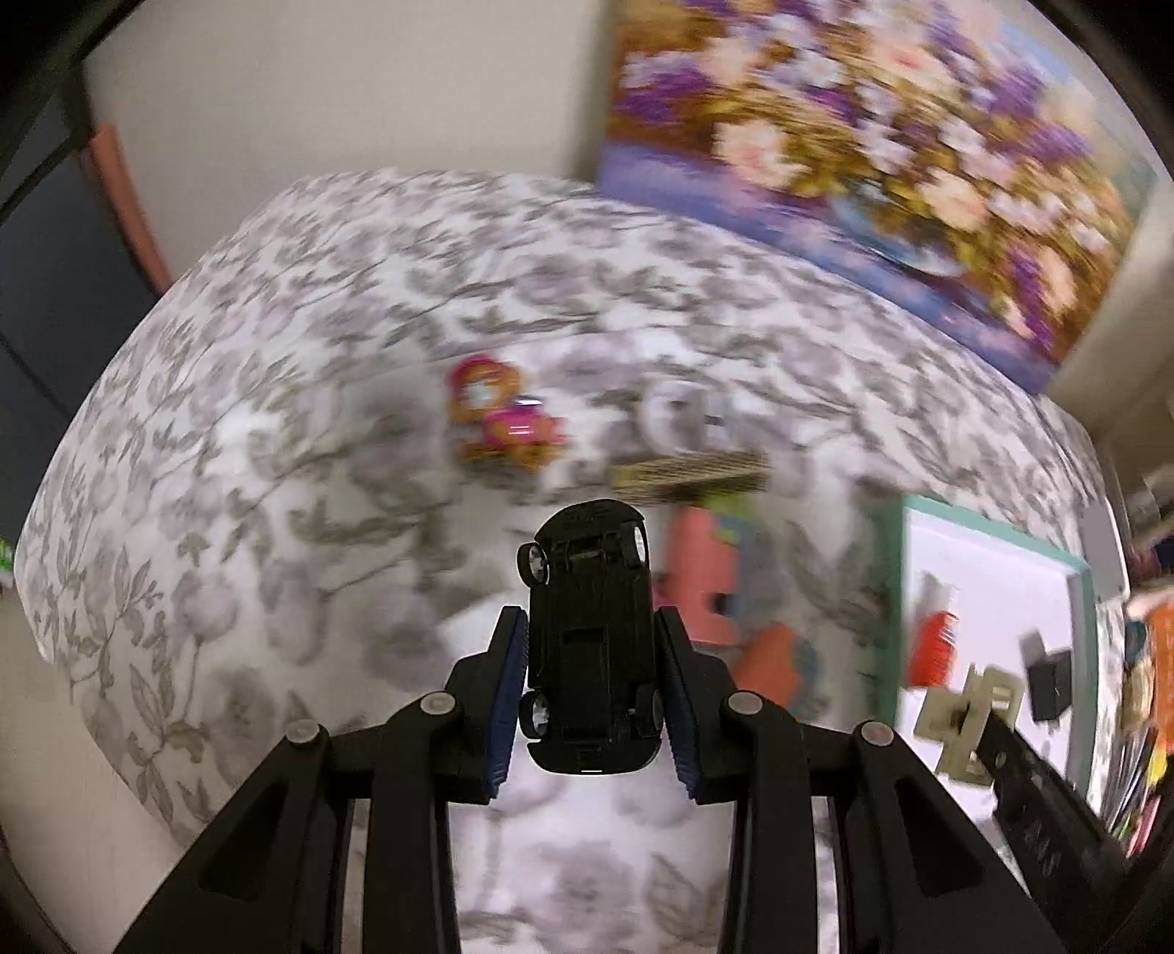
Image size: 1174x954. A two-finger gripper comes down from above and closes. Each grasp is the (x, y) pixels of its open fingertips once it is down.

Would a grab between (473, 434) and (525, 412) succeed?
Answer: No

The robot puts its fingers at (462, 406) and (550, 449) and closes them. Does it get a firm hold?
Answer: No

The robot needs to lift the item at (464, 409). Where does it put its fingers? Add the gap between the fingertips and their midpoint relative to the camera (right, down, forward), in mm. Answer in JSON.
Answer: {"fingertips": [[445, 445], [560, 406]], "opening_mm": 71, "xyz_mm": [-47, -46, 256]}

